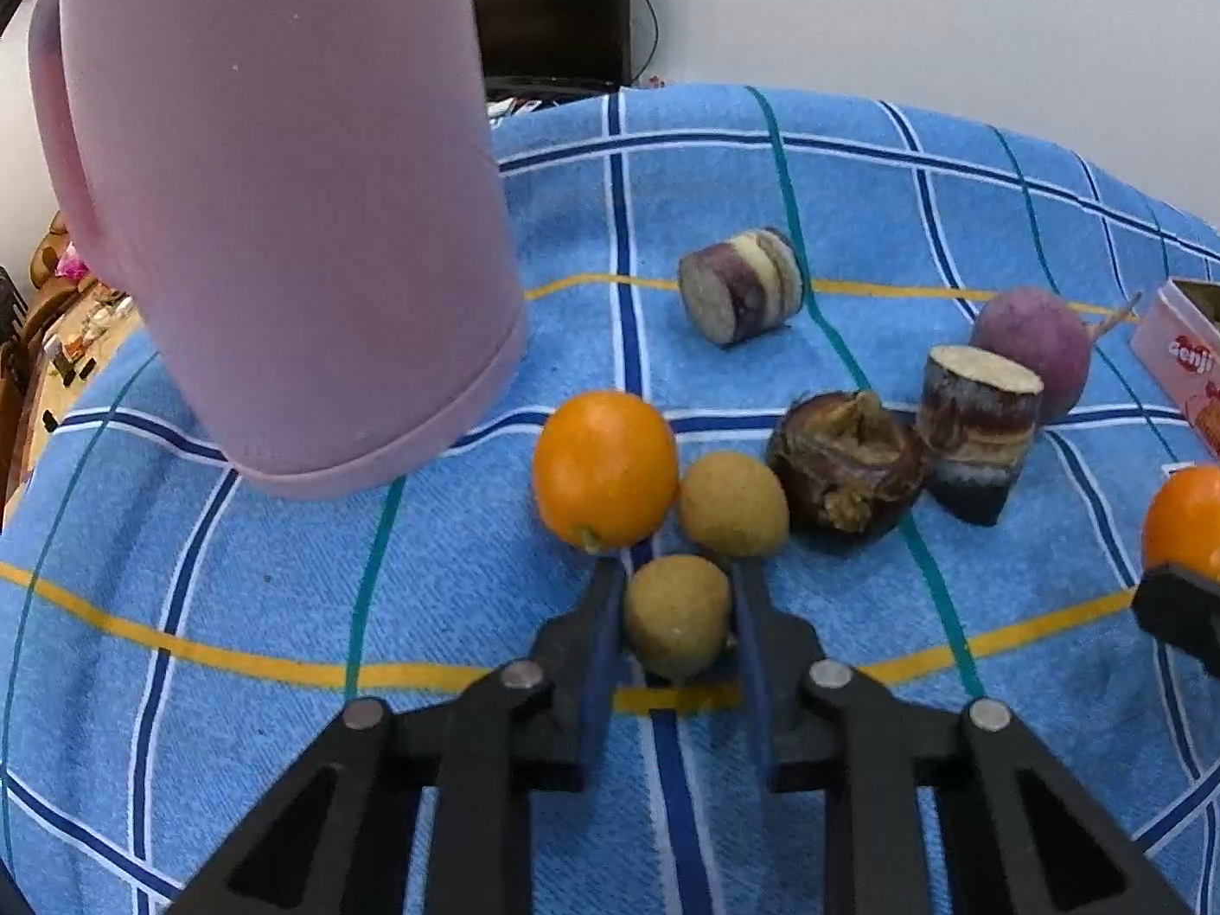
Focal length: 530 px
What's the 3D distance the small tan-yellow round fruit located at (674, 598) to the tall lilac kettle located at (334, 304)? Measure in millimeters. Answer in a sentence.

The distance separating the small tan-yellow round fruit located at (674, 598) and the tall lilac kettle located at (334, 304) is roughly 107 mm.

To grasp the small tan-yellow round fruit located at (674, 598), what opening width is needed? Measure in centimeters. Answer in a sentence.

Measured across, the small tan-yellow round fruit located at (674, 598) comes to 2.1 cm.

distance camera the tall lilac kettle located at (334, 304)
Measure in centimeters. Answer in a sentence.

The camera is separated from the tall lilac kettle located at (334, 304) by 10.8 cm.

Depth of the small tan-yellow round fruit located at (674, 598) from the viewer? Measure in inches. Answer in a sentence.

From the viewpoint of this photo, the small tan-yellow round fruit located at (674, 598) is 4.1 in away.

